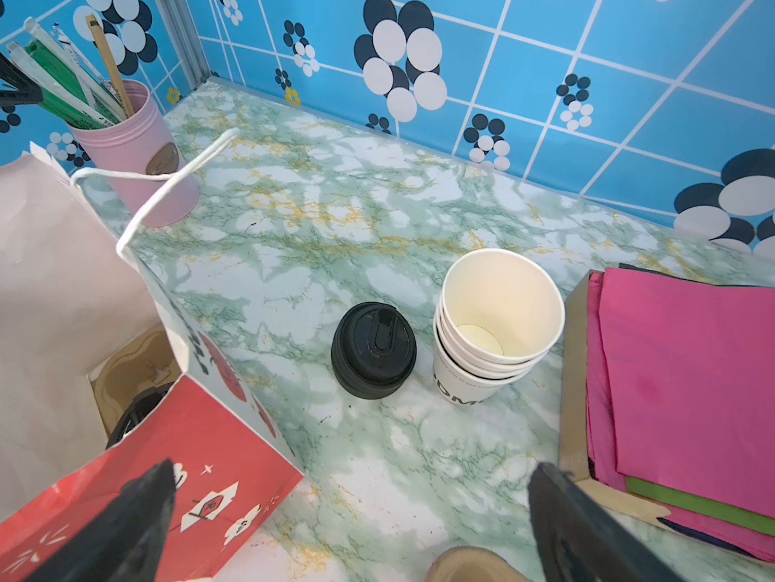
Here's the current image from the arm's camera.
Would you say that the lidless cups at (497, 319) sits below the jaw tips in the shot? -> No.
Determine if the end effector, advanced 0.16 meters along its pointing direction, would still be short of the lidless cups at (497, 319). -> Yes.
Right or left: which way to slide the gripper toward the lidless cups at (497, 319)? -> Right.
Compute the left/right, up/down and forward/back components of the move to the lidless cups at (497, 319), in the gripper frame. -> Right by 0.141 meters, then down by 0.103 meters, then forward by 0.225 meters.
